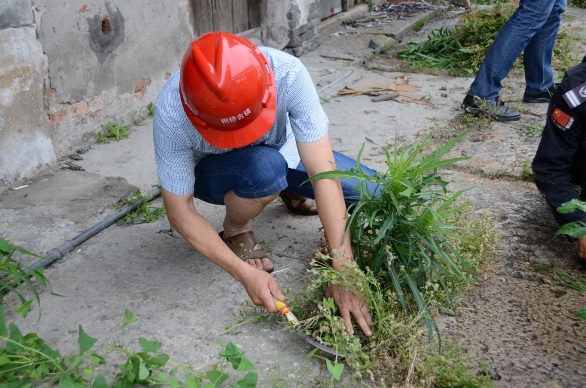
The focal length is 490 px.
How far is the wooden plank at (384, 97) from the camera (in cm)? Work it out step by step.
Edges: (371, 100), (399, 94)
Physical span ≈ 25.1 cm
Apparent span = √((399 − 371)² + (100 − 94)²) = 29 px
Depth = focal length × physical span / apparent span = 490 × 25.1 / 29 = 424.1 cm
